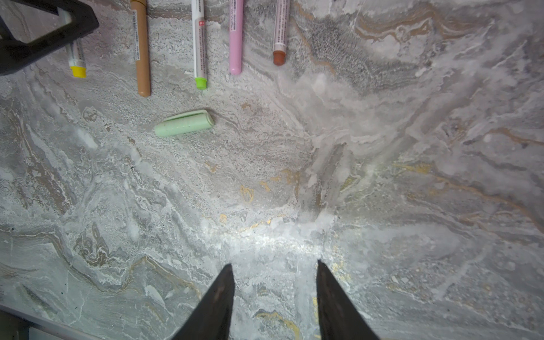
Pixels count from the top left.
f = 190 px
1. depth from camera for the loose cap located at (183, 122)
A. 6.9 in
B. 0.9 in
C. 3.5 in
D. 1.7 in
A. 6.9 in
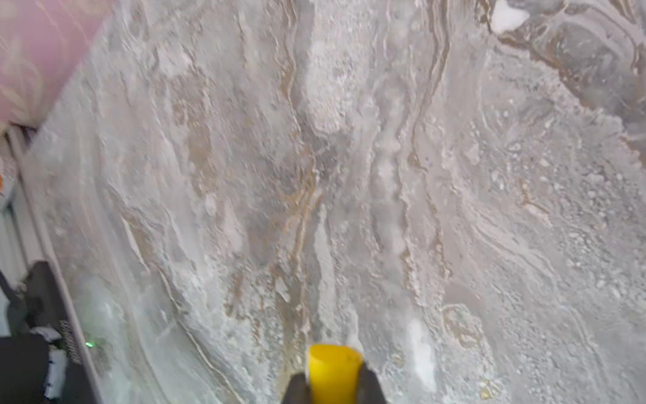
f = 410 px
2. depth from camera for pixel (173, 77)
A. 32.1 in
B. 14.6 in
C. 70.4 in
B. 14.6 in
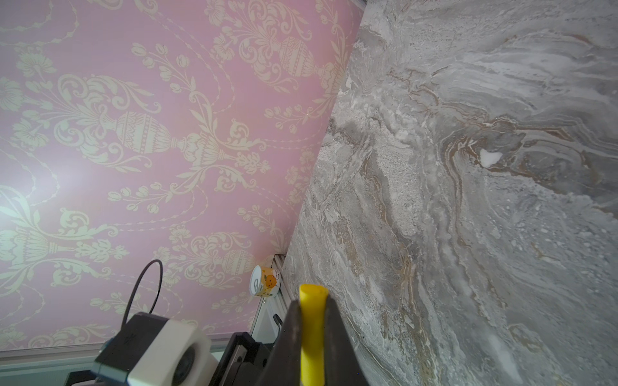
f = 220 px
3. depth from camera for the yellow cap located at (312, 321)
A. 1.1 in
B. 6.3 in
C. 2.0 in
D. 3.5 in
D. 3.5 in
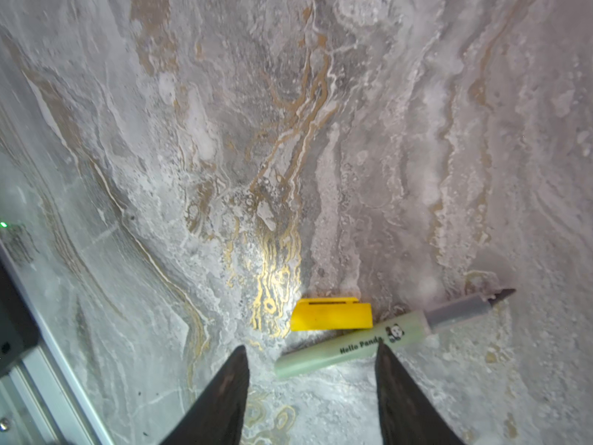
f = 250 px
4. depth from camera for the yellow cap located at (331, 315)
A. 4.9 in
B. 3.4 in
A. 4.9 in
